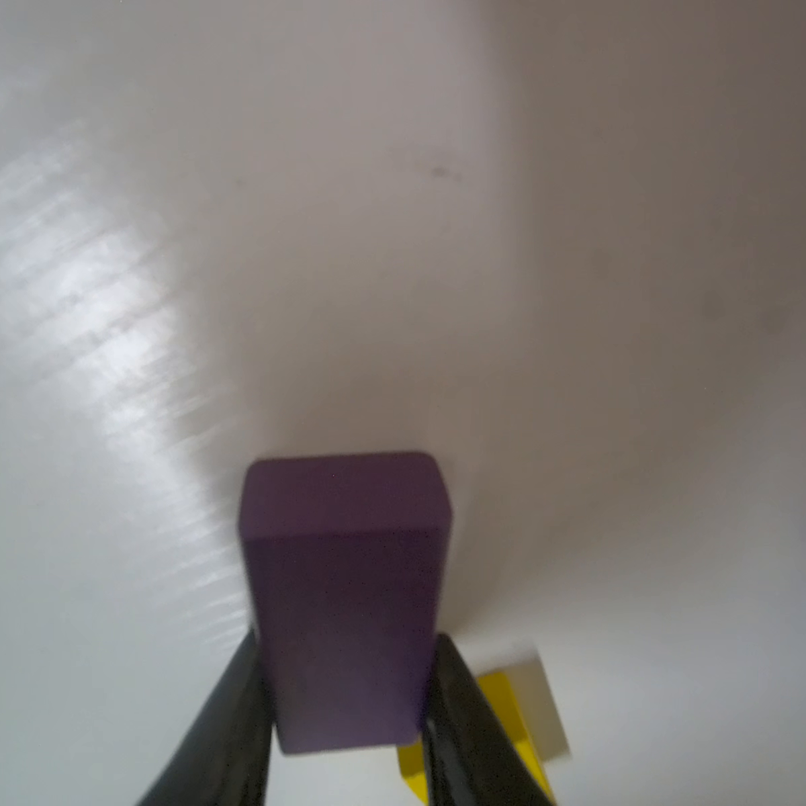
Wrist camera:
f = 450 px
[INFO] measured fingertip distance to the purple block seen at 344,600 (millimetres): 35
